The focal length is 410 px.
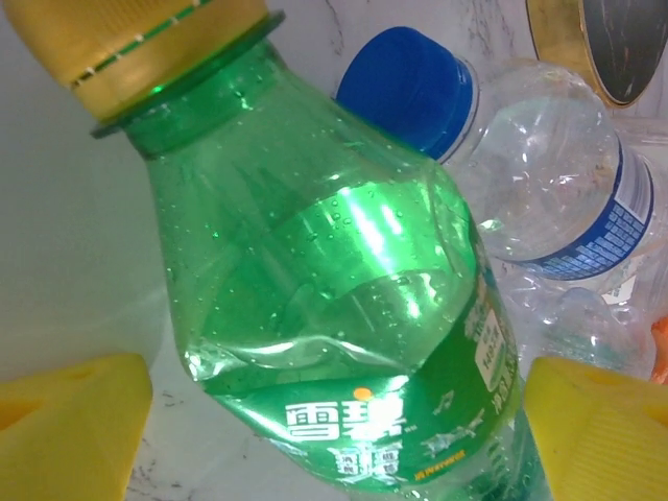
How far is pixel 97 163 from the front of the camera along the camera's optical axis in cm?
8.0

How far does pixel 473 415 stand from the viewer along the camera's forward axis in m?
0.069

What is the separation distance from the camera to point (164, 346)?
0.313 feet

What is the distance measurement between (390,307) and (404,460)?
0.028 m

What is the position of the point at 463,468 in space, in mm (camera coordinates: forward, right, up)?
(75, 24, -41)

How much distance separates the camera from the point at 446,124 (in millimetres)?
88

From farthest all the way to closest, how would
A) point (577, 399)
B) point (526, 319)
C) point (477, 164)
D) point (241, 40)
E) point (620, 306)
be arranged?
point (620, 306) → point (526, 319) → point (477, 164) → point (577, 399) → point (241, 40)

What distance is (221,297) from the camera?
0.213 ft

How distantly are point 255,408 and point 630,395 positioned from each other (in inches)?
2.66

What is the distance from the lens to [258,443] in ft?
0.389

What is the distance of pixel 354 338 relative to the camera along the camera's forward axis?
0.204ft

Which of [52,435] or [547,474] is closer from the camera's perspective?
[52,435]

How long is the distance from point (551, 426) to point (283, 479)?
0.270ft

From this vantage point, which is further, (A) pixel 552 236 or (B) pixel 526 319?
(B) pixel 526 319

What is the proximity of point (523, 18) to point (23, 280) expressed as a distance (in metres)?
0.199

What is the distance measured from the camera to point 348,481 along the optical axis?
76mm

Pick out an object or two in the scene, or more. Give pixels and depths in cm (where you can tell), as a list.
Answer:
- clear bottles [553, 197]
- green bottle [334, 313]: 6.2 cm

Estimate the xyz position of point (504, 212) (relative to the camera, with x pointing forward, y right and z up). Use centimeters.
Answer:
(11.1, 4.7, 1.0)
